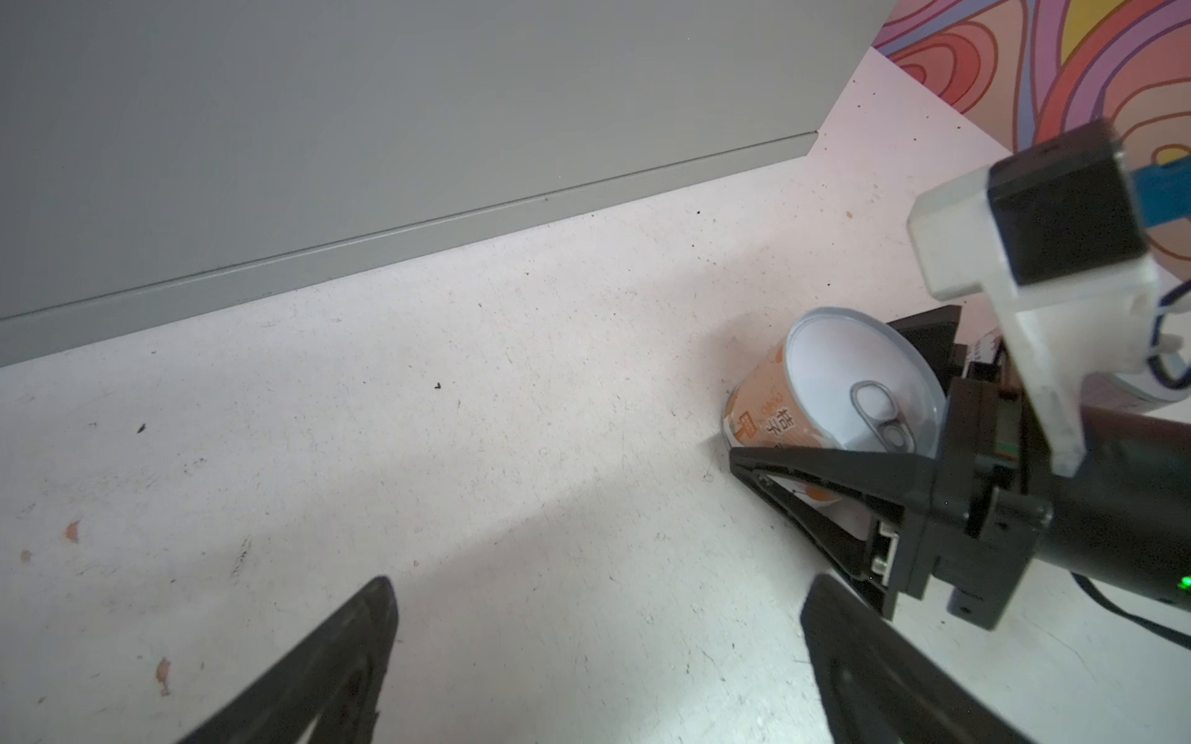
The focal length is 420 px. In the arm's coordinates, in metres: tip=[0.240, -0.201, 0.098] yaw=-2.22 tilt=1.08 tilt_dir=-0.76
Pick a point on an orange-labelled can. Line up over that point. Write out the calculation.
Orange-labelled can: at (832, 380)
Spot straight below the gripper: (551, 633)
Offset right in the image ≈ 0.108 m
Offset up in the image ≈ 0.083 m
Image right, in the arm's axes = (cos(yaw), sin(yaw)) = (cos(-2.22), sin(-2.22)) = (-0.605, -0.797)
Image up, in the arm's axes = (-sin(yaw), cos(yaw)) = (0.797, -0.605)
Move = offset right × image right + offset up × image up = 0.108 × (-0.605, -0.797) + 0.083 × (0.797, -0.605) = (0.001, -0.136) m
New position = tip + move = (0.240, -0.201) + (0.001, -0.136) = (0.241, -0.337) m
Length of the move = √(0.001² + (-0.136)²) = 0.136 m
Lined up to begin with (within 0.02 m)? 0.136 ≥ 0.02, so no
